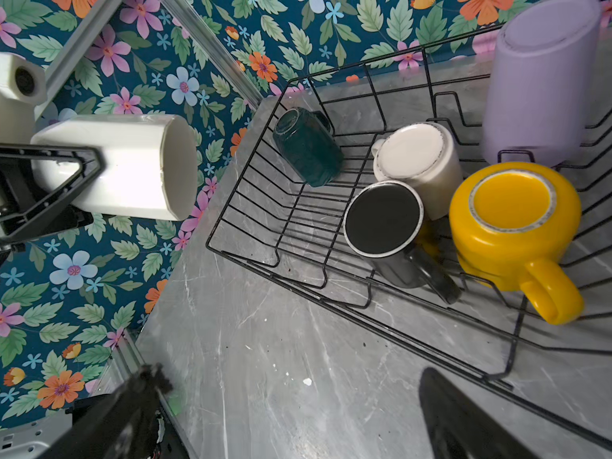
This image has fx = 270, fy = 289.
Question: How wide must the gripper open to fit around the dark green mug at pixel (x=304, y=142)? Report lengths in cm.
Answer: 8.5 cm

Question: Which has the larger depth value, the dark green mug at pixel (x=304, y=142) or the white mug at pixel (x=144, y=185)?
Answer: the dark green mug

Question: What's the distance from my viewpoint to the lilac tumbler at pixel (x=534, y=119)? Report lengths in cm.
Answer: 24.3 cm

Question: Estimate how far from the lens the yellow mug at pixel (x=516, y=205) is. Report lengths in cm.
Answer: 19.9 cm

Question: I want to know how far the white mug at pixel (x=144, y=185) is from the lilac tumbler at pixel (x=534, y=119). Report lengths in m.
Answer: 0.341 m

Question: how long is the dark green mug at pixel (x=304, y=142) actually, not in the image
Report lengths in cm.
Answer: 13.2 cm

